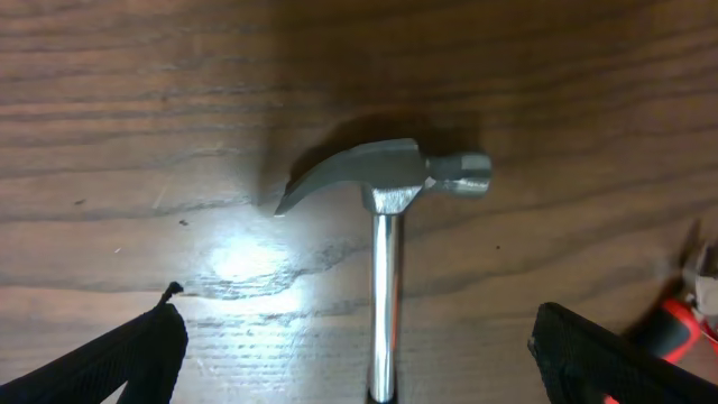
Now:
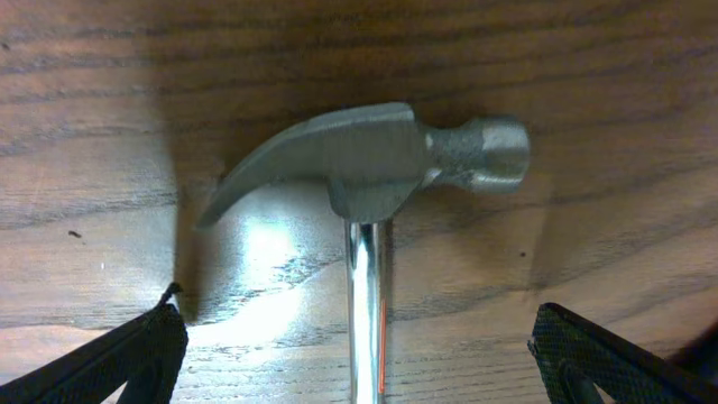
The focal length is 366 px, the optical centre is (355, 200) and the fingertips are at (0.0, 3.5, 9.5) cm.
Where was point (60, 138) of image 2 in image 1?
[184, 157]
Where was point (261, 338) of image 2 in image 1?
[304, 308]
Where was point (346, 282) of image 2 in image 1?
[370, 265]
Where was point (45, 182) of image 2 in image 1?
[169, 186]
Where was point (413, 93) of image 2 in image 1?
[421, 130]
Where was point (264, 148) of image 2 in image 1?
[320, 166]
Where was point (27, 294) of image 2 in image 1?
[143, 267]
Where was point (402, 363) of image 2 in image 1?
[409, 334]
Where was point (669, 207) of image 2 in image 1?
[601, 215]
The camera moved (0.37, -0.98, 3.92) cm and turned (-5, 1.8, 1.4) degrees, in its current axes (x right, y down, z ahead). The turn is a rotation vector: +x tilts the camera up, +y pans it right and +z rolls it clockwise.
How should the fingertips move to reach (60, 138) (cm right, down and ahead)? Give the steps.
Same point in image 1: (184, 157)
Lens distortion: small
With the camera's turn undone = (184, 157) rotated by (5, -1.8, -1.4) degrees = (166, 128)
Disparity in x = 166 - 60 = 106 px
Pixels from centre = 166 - 355 = -189 px
Depth = (focal length · move right - pixels from centre · move ahead) / disparity = (366 · 0.37 - (-189) · 3.92) / 106 = (135.42 - (-740.88)) / 106 = 876.3 / 106 = 8.3 cm
Right of the camera = (x - centre x) · depth / focal length = (60 - 355) · 8.3 / 366 = -6.7 cm
Down from the camera = (y - centre y) · depth / focal length = (138 - 200) · 8.3 / 366 = -1.4 cm
From the fingertips = (right, down, depth) - fingertips = (-6.7, -1.4, 8.3) - (0.0, 3.5, 9.5) = (-6.7, -4.9, -1.2) cm
Would the fingertips close on that exact spot? no
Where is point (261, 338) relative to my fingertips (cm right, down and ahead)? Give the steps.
Same point in image 1: (304, 308)
Lens distortion: small
With the camera's turn undone = (304, 308) rotated by (5, -1.8, -1.4) degrees = (296, 276)
Disparity in y = 276 - 338 = -62 px
Pixels from centre = 276 - 200 = 76 px
Depth = (focal length · move down - pixels from centre · move ahead) / disparity = (366 · (-0.98) - 76 · 3.92) / (-62) = (-358.68 - 297.92) / (-62) = -656.6 / (-62) = 10.6 cm
Right of the camera = (x - centre x) · depth / focal length = (261 - 355) · 10.6 / 366 = -2.7 cm
Down from the camera = (y - centre y) · depth / focal length = (338 - 200) · 10.6 / 366 = 4.0 cm
From the fingertips = (right, down, depth) - fingertips = (-2.7, 4.0, 10.6) - (0.0, 3.5, 9.5) = (-2.7, 0.5, 1.1) cm
Would the fingertips close on that exact spot? maybe
